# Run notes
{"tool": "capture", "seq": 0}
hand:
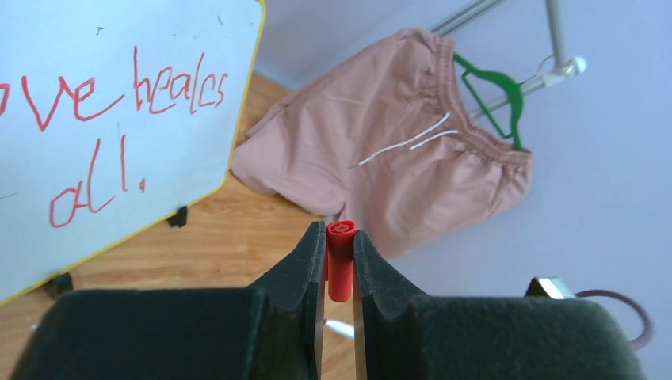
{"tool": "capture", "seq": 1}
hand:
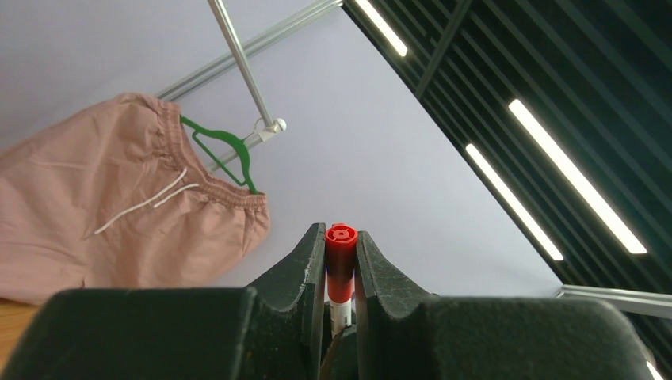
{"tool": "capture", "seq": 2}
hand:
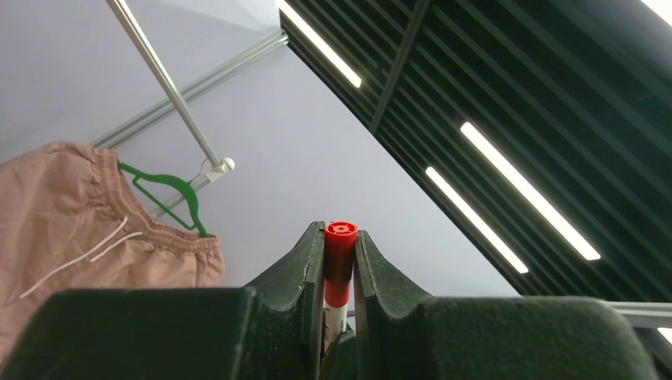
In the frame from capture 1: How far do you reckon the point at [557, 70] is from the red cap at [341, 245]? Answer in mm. Straight line: 2847 millimetres.
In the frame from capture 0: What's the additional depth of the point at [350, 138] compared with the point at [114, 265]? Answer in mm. It's 309 millimetres farther away.
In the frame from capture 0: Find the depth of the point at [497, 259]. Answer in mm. 749 millimetres from the camera.
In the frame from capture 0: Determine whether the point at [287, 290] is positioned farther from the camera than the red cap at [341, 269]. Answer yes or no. no
